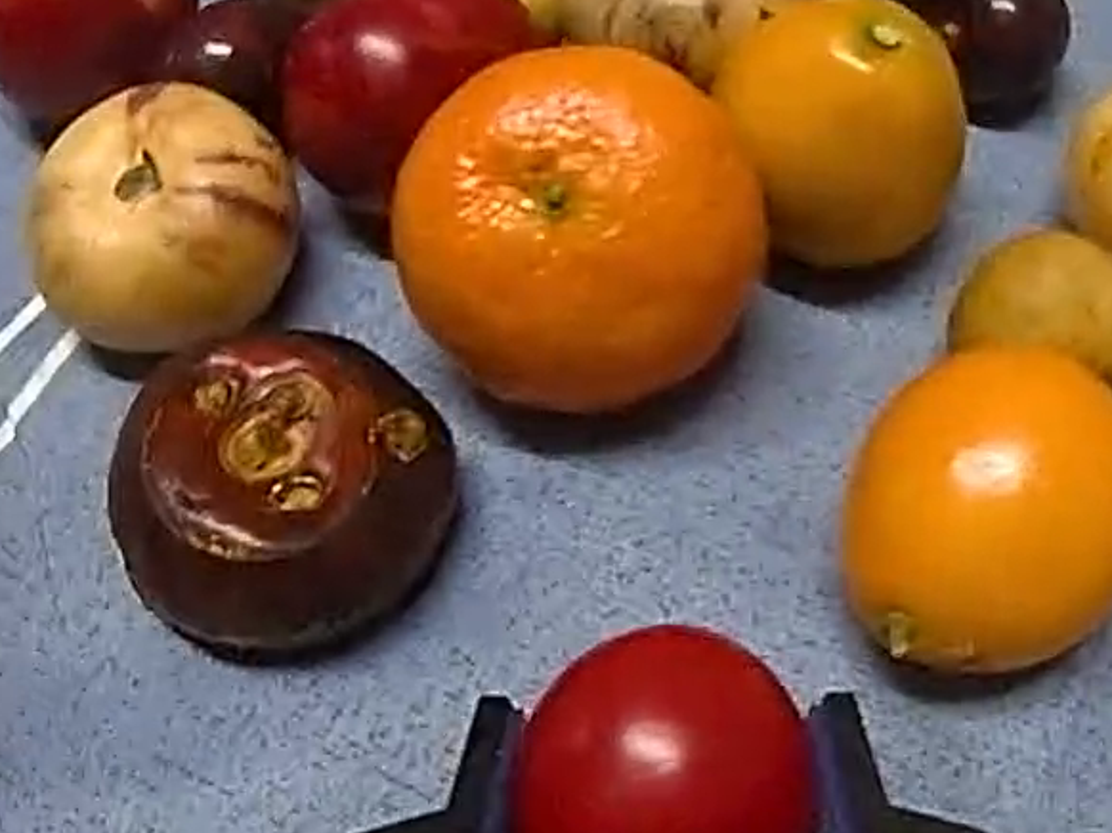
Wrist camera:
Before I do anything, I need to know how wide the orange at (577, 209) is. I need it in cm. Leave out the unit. 4.3
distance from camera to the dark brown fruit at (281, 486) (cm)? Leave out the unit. 12.9
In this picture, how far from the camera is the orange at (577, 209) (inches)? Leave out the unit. 5.1
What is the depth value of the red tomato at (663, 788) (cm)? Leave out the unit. 10.2
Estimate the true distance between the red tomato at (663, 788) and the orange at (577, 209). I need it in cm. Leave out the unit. 6.4
